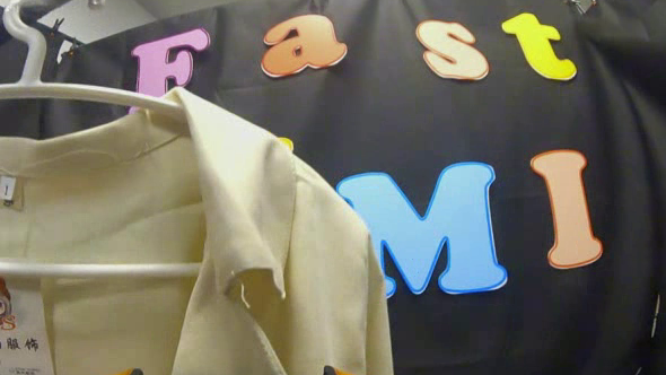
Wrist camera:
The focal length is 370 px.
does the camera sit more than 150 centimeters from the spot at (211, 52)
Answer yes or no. no
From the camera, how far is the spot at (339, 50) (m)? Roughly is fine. 0.89
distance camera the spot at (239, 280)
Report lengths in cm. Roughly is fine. 12
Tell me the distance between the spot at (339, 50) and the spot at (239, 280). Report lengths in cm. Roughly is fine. 89
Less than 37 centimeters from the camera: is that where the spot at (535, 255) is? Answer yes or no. no
